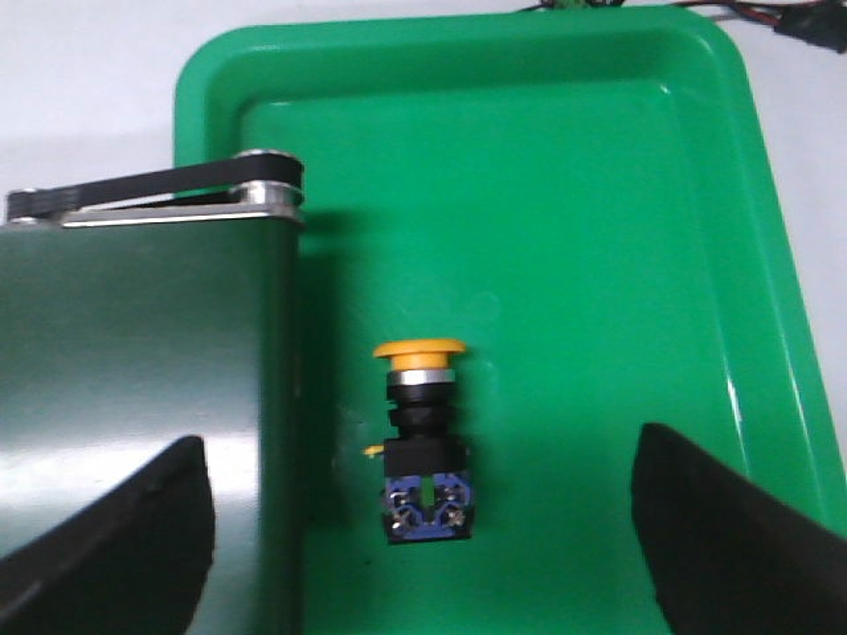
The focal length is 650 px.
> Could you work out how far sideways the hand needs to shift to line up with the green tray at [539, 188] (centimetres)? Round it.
Estimate: 5 cm right.
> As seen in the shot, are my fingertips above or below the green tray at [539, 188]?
In the shot, the fingertips are below the green tray at [539, 188].
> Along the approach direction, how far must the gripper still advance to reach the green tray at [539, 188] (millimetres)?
218 mm in the pointing direction.
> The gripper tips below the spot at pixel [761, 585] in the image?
No.
